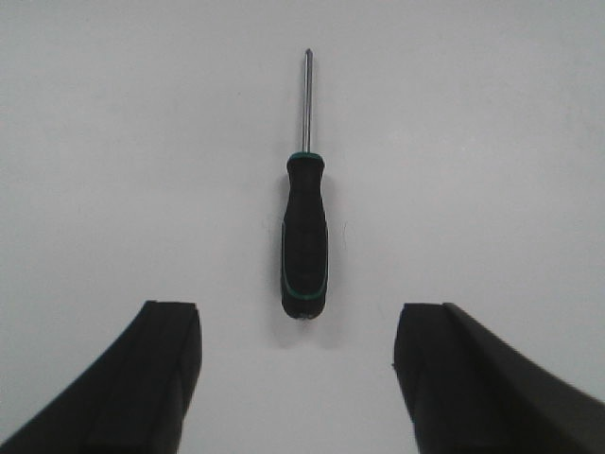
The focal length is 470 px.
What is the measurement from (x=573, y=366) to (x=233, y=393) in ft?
0.67

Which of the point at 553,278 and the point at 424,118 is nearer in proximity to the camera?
the point at 553,278

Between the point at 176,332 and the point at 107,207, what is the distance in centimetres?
24.9

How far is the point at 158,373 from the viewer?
89 mm

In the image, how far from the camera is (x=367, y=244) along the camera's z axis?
31.3cm

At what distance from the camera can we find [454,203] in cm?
32.2

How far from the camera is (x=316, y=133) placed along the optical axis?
0.34 m

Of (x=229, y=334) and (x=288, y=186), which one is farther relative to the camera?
(x=288, y=186)

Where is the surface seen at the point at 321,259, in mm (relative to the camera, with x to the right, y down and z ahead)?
(12, 29, 282)

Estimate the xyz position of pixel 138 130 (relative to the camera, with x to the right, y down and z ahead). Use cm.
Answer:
(-11.9, -5.8, 34.5)

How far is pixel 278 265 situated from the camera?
30.9cm

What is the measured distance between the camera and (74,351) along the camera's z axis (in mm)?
291

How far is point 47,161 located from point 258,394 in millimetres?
219

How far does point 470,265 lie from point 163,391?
10.23 inches

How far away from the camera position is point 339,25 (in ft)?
1.24

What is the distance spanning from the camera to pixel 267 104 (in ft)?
1.16

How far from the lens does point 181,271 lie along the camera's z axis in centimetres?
30.7

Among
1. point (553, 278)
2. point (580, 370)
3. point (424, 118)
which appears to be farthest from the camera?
point (424, 118)

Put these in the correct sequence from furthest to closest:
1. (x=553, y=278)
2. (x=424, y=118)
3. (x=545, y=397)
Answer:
(x=424, y=118) > (x=553, y=278) > (x=545, y=397)

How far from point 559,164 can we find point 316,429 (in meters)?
0.24

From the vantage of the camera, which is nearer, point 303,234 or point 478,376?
point 478,376

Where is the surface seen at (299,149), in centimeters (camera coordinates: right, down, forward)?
(-0.1, -4.4, 33.8)

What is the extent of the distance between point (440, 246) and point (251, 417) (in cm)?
15.9
